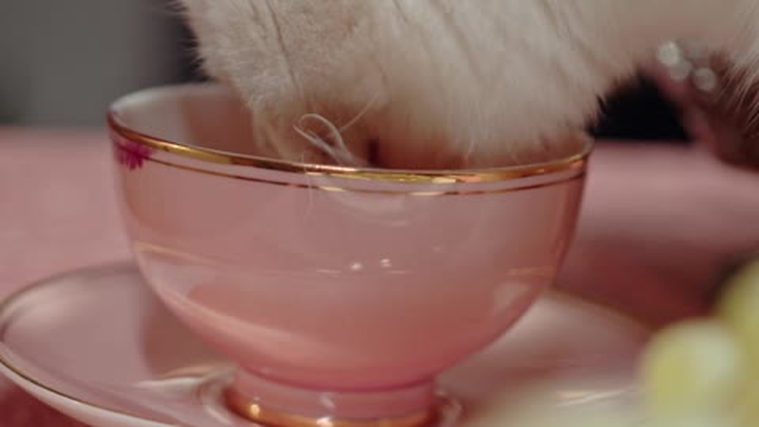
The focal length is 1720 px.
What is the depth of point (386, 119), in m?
0.41
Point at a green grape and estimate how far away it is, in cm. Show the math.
Pixel: (691, 370)
Edge pixels: (647, 405), (734, 339)
Apparent span = √((734 − 647)² + (405 − 339)²) = 109 px
Physical span ≈ 1.7 cm
Distance = focal length × physical span / apparent span = 1720 × 1.7 / 109 = 26.8 cm
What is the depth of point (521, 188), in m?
0.42
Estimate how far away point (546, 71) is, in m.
0.41
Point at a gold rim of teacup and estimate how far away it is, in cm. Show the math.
Pixel: (359, 171)
Edge pixels: (108, 124), (582, 166)
Apparent span = √((582 − 108)² + (166 − 124)²) = 476 px
Physical span ≈ 11.5 cm
Distance = focal length × physical span / apparent span = 1720 × 11.5 / 476 = 41.6 cm
